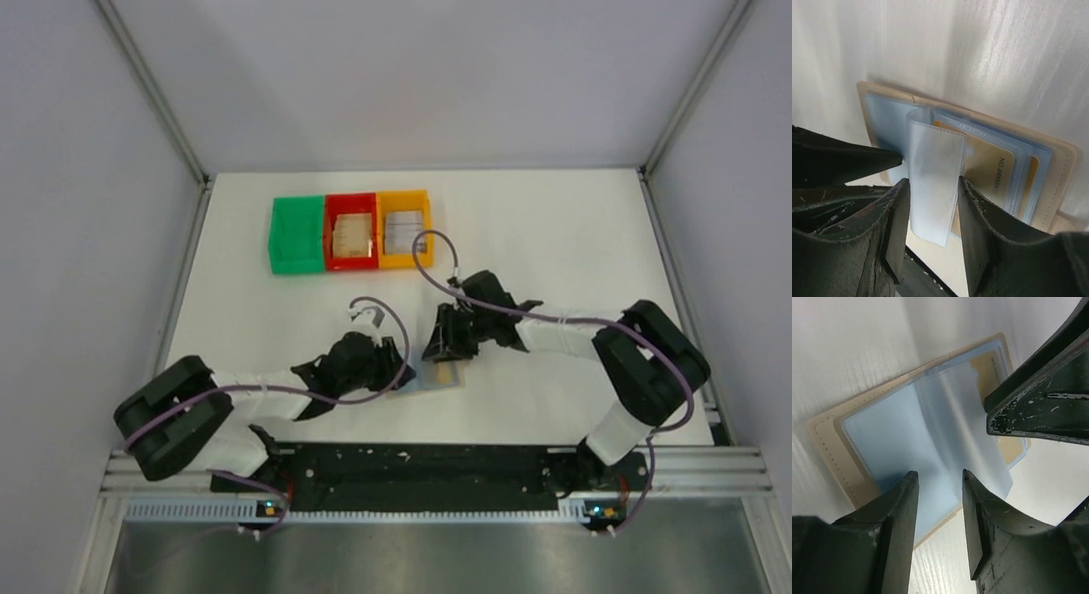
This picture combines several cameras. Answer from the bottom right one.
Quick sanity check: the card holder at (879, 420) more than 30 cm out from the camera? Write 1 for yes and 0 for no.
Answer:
0
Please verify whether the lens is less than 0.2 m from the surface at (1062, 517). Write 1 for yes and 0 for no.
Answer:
0
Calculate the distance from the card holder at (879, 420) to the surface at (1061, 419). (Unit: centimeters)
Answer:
9.9 cm
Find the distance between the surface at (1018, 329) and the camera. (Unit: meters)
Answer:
0.203 m
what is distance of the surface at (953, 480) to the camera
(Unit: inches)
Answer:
6.6 in
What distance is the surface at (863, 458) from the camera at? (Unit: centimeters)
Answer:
13.5 cm
